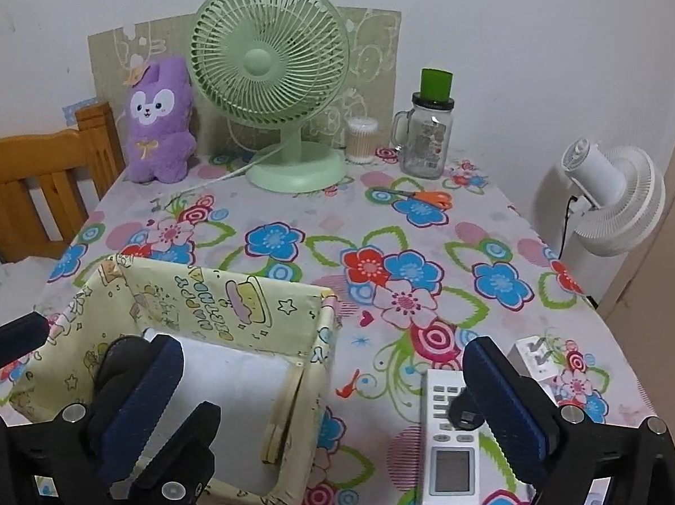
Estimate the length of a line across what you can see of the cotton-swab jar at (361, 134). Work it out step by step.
True size: about 8.4 cm
Opposite edges: (361, 163), (362, 117)
Size in the image = sqrt((362 - 361)^2 + (163 - 117)^2) = 46 px
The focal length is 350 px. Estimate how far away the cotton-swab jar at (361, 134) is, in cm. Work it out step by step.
Depth = focal length * true size / size in the image = 350 * 8.4 / 46 = 63.9 cm
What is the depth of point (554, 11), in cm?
49.8
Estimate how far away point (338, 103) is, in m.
0.627
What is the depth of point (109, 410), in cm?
6.7
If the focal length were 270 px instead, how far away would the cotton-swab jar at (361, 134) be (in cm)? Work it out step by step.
Depth = focal length * true size / size in the image = 270 * 8.4 / 46 = 49.3 cm
